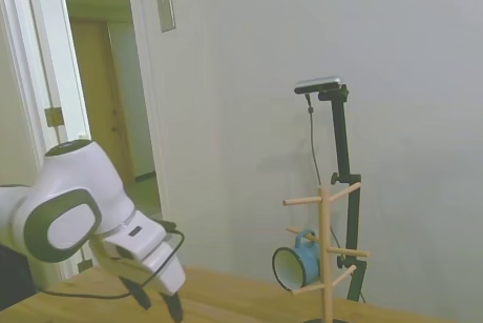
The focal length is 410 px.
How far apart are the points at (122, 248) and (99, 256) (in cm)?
15.3
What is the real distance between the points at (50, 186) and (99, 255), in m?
0.22
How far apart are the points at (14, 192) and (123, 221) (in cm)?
16.5
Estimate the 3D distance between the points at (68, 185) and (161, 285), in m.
0.21
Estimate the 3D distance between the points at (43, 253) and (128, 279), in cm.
23.1
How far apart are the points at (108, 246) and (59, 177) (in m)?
0.13
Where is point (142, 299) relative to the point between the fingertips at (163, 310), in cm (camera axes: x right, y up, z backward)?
-4.0, 1.8, -1.4
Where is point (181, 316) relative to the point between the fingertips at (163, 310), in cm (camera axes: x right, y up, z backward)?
3.3, 0.0, 3.6
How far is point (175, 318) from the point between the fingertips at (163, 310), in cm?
5.2
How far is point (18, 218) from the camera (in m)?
0.54
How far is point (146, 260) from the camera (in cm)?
60.2
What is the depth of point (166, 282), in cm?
61.3
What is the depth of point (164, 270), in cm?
60.9
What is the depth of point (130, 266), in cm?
67.1
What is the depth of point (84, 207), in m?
0.55
